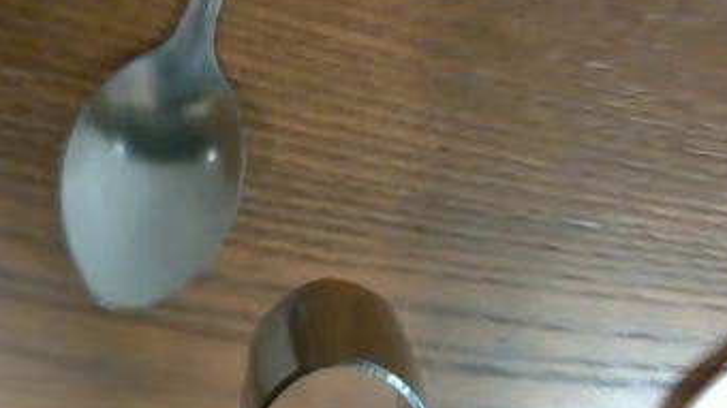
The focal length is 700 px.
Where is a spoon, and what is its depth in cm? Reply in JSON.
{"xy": [152, 174], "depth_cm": 10.4}
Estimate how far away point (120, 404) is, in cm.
13.2
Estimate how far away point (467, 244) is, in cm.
13.1
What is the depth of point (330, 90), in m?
0.116
